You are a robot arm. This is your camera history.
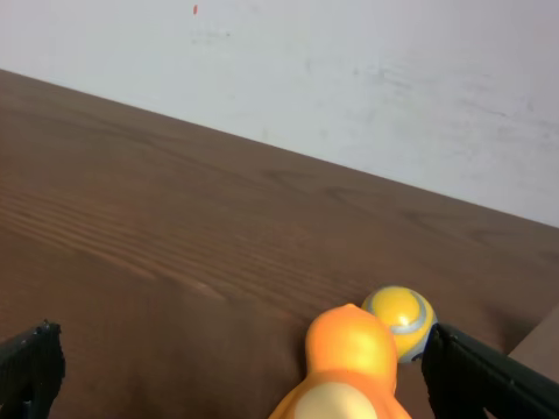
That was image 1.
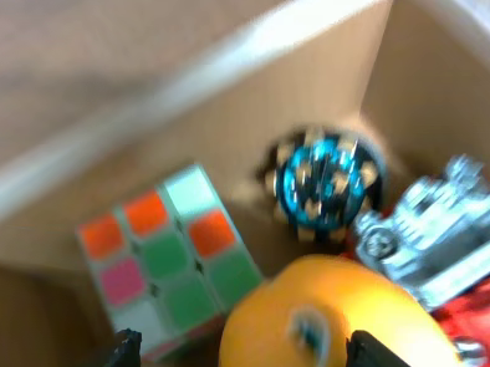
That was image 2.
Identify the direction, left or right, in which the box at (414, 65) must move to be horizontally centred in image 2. left
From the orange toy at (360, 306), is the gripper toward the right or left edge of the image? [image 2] left
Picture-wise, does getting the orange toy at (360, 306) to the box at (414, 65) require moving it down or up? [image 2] up
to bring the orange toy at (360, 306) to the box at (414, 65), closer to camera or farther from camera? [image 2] farther
